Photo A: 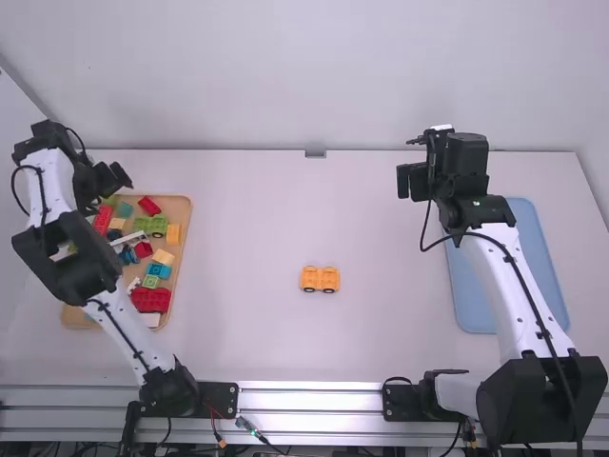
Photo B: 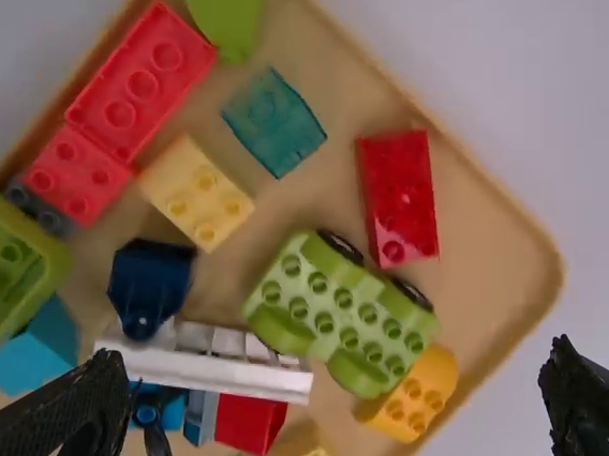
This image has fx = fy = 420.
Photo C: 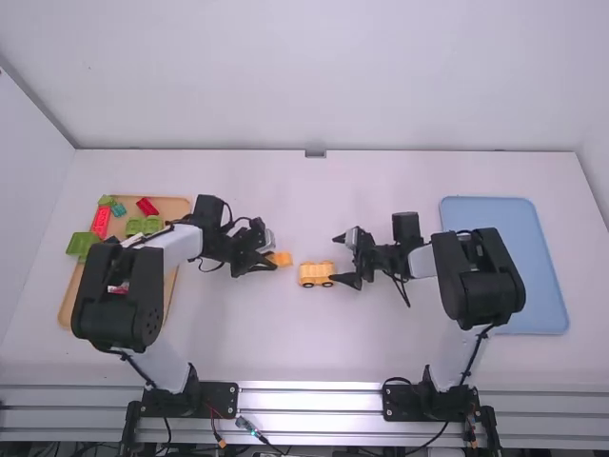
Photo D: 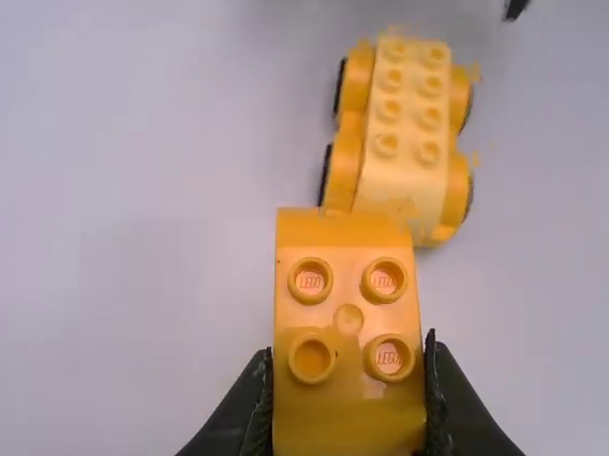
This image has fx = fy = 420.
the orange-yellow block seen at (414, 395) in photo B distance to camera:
232 mm
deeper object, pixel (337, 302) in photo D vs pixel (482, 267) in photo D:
pixel (482, 267) in photo D
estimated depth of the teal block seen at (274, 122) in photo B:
189 mm
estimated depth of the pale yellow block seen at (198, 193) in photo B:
191 mm
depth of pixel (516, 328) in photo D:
170 mm
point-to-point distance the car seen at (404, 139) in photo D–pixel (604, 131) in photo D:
133 mm
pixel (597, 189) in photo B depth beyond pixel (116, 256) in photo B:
54 mm
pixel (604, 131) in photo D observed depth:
210 mm
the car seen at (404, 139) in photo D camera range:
156 mm
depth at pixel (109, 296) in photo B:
185 mm
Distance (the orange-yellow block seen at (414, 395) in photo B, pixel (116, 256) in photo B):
171 mm
